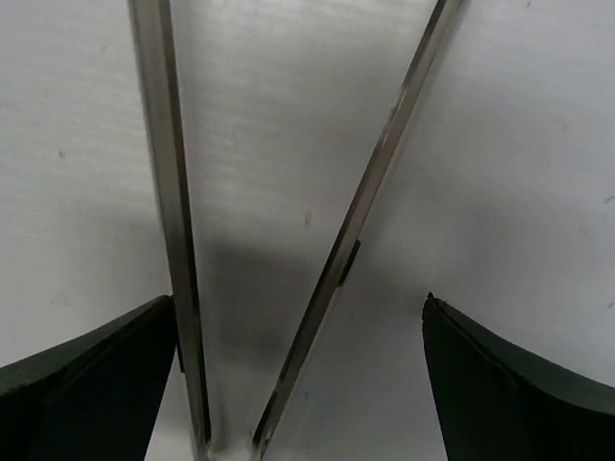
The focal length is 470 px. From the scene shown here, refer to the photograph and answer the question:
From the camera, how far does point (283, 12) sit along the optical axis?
0.121m

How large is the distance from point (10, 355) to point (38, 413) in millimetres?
108

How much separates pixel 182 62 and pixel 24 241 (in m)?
0.077

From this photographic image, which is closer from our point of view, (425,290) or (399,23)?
(399,23)

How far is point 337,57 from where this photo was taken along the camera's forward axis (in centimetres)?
12.4

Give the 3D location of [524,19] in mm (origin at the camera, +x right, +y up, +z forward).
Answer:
(55, 54, 120)

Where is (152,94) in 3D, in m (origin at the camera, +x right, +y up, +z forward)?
(-0.041, 0.036, 0.127)

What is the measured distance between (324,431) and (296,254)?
0.074 meters

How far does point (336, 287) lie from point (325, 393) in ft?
0.145

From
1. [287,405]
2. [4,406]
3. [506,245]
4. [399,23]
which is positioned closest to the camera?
[4,406]

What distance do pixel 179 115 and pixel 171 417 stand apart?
4.34 inches

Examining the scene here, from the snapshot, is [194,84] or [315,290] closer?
[194,84]

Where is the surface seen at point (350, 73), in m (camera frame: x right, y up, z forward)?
(0.011, 0.041, 0.126)

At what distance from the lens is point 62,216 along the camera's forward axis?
0.473ft

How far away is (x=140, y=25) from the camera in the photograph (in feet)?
0.397

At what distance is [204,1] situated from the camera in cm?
12.1

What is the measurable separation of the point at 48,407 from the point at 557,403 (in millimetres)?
83

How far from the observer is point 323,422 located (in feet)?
0.557

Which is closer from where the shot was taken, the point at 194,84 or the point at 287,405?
the point at 194,84

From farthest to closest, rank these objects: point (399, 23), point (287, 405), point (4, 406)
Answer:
point (287, 405) > point (399, 23) > point (4, 406)

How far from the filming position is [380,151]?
13.1 centimetres

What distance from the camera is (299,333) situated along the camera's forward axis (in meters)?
0.155

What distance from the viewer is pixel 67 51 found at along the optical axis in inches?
4.99
